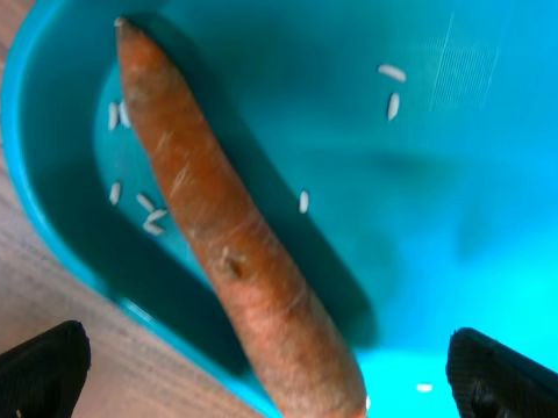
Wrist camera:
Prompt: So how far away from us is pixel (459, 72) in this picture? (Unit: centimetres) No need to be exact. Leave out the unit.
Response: 9

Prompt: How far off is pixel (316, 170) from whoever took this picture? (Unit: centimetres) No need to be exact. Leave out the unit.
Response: 11

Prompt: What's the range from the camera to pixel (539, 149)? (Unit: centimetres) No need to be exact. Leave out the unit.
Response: 10

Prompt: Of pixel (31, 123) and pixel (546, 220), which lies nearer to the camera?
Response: pixel (31, 123)

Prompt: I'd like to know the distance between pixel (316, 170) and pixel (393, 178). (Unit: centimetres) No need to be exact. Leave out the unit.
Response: 2

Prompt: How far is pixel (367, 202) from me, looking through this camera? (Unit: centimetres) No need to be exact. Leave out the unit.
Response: 11

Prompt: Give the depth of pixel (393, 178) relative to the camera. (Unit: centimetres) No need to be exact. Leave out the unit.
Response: 11

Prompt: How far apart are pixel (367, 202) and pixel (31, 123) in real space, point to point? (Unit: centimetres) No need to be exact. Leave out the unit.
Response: 9

